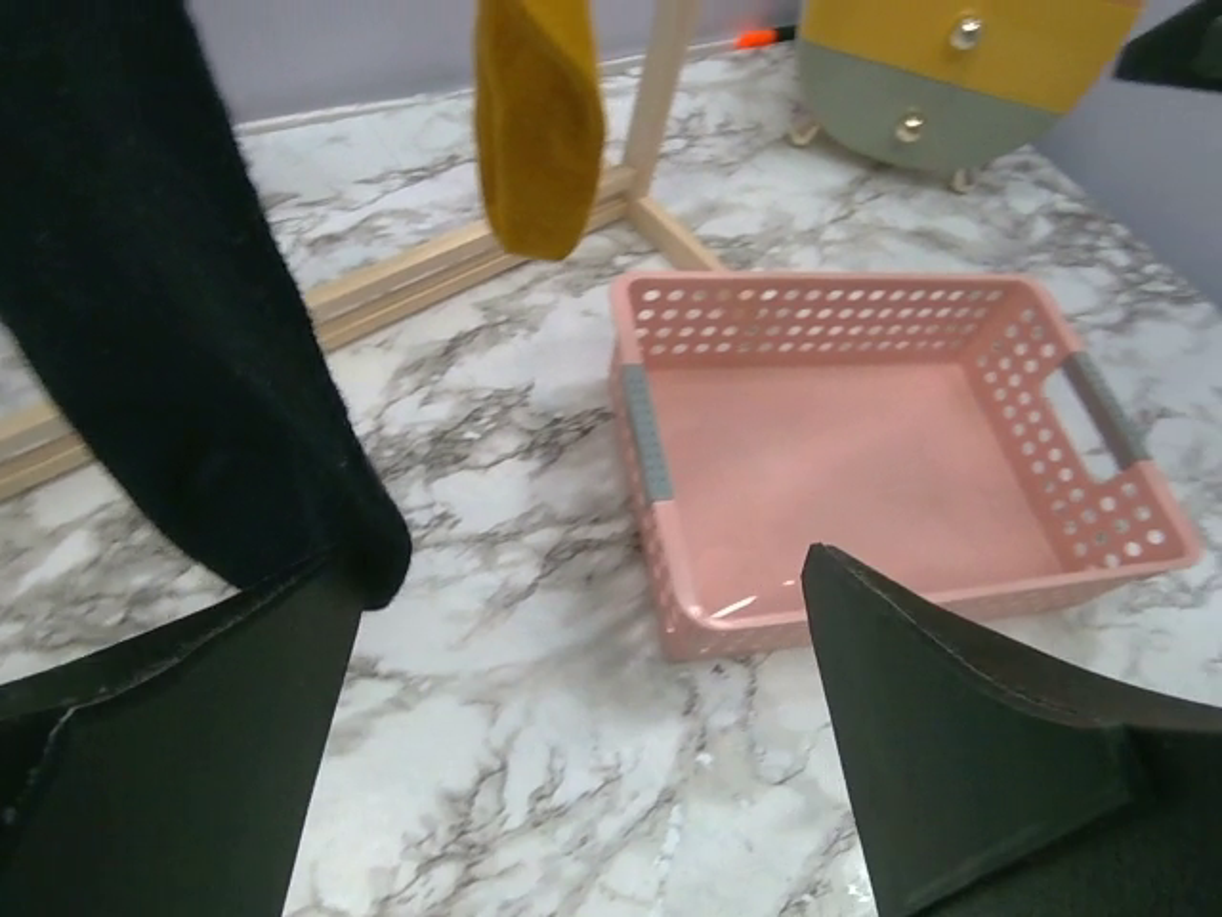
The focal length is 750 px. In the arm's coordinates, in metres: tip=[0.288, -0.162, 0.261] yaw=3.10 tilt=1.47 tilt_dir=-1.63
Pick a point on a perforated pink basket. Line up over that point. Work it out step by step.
Perforated pink basket: at (871, 415)
Spot straight below the gripper: (508, 796)
Error right in the image ≈ 0.226 m
Error up in the image ≈ 0.246 m
Image right, in the arm's axes = (cos(yaw), sin(yaw)) = (cos(3.10), sin(3.10)) = (-0.999, 0.042)
Image up, in the arm's axes = (-sin(yaw), cos(yaw)) = (-0.042, -0.999)
Move = error right × image right + error up × image up = 0.226 × (-0.999, 0.042) + 0.246 × (-0.042, -0.999) = (-0.236, -0.236) m
Goal = tip + move = (0.288, -0.162) + (-0.236, -0.236) = (0.052, -0.398) m
Length of the move = √((-0.236)² + (-0.236)²) = 0.334 m
Lined up before moving (within 0.02 m)? 0.334 ≥ 0.02, so no
